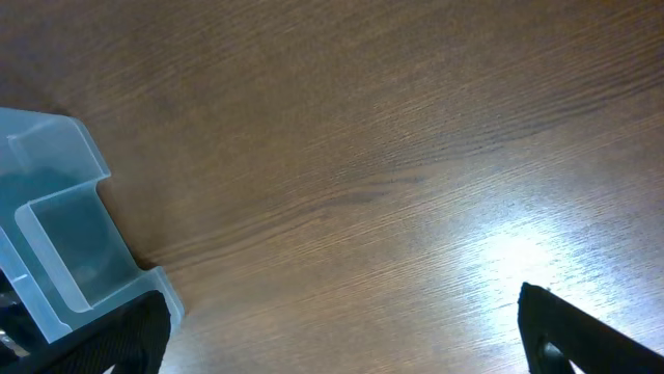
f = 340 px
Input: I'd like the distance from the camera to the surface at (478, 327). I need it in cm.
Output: Somewhere near 33.7 cm.
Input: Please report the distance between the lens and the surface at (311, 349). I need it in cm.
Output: The surface at (311, 349) sits about 35.5 cm away.
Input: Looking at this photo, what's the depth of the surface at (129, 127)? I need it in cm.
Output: Estimated at 32.1 cm.
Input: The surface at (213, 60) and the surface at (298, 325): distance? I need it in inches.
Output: 10.7 in or so.
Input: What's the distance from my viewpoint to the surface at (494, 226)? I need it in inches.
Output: Close to 12.4 in.
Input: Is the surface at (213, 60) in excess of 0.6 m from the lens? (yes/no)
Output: no
